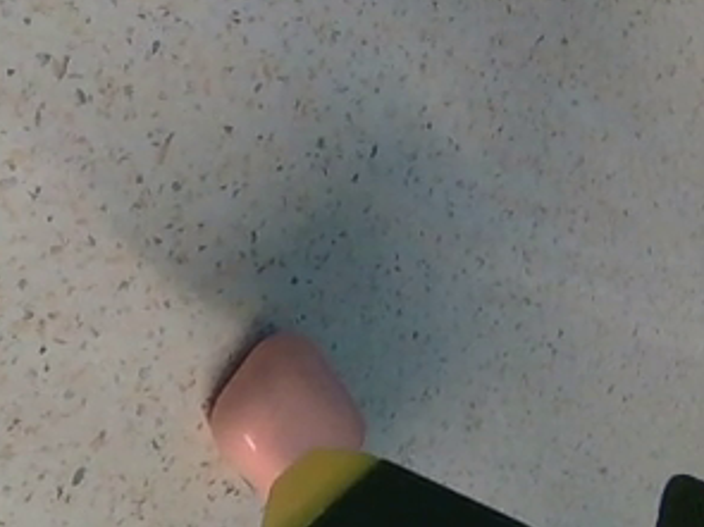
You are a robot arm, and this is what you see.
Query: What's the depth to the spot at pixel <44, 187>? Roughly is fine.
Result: approximately 9 in
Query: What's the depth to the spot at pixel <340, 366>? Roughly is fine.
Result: approximately 13 in
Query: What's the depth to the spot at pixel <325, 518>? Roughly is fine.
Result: approximately 8 in
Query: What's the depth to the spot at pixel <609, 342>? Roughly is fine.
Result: approximately 19 in
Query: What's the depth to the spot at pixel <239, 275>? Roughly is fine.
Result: approximately 11 in
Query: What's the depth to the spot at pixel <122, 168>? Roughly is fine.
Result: approximately 9 in
